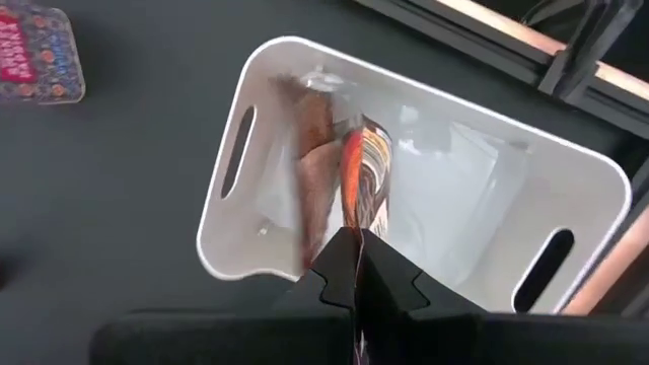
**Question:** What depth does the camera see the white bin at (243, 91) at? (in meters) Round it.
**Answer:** 0.16

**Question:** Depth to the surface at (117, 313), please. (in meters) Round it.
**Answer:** 0.31

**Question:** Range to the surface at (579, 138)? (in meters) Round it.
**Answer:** 0.22

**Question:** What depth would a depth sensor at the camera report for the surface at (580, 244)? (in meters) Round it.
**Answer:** 0.17

